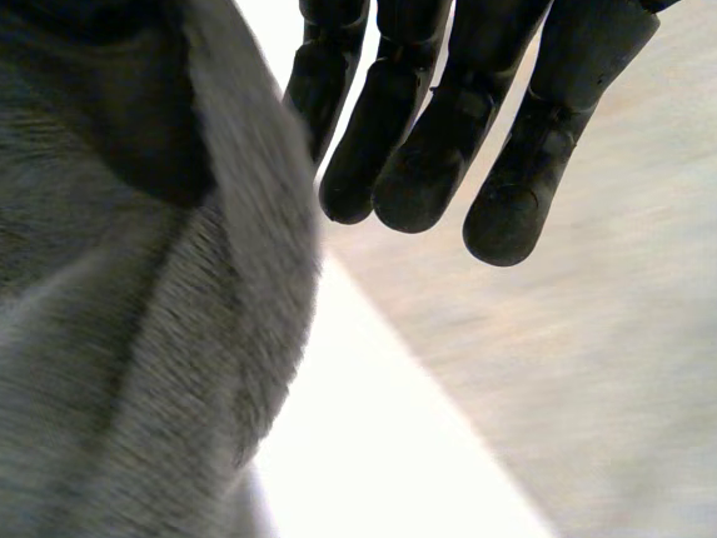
What's the distance from my viewpoint to the spot at pixel (700, 6) in millimeters?
The spot at pixel (700, 6) appears at a camera distance of 554 millimetres.

Depth reading at the spot at pixel (628, 394) in millimeters?
The depth of the spot at pixel (628, 394) is 496 millimetres.

distance from the spot at pixel (353, 255) to the spot at pixel (587, 329) in millimeters?
The vector from the spot at pixel (353, 255) to the spot at pixel (587, 329) has a length of 367 millimetres.

how about the spot at pixel (353, 255), is it farther than 1200 millimetres from the camera
Return a boolean.
False

Please tell me the depth of the spot at pixel (646, 189) as seen from the camera. I need it in millimeters.
Relative to the camera, the spot at pixel (646, 189) sits at a depth of 538 millimetres.

